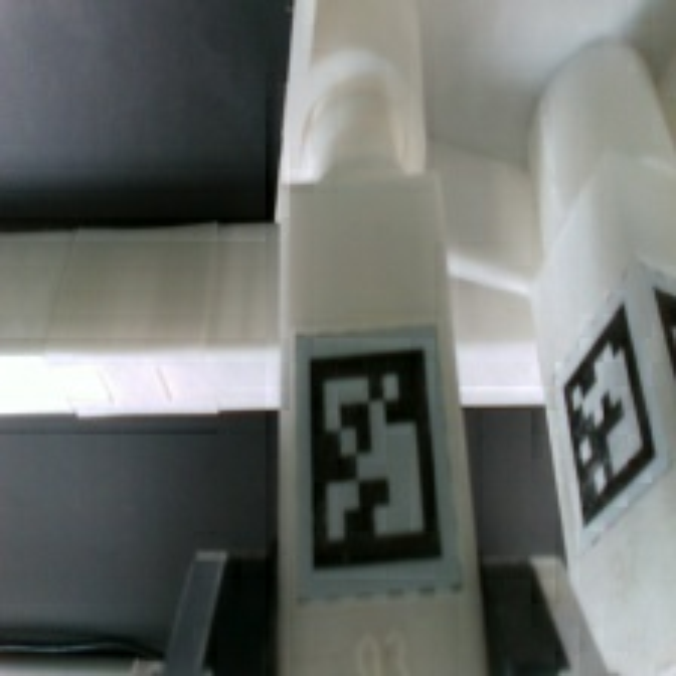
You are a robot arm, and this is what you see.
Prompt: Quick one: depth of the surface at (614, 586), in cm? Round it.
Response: 9 cm

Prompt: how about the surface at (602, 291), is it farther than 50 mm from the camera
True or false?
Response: True

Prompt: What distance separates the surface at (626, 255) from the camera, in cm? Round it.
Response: 10 cm

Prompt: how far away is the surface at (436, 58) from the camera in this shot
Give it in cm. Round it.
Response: 13 cm

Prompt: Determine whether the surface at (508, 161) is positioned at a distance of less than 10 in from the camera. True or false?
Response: True

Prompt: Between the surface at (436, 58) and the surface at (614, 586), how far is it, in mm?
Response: 84 mm

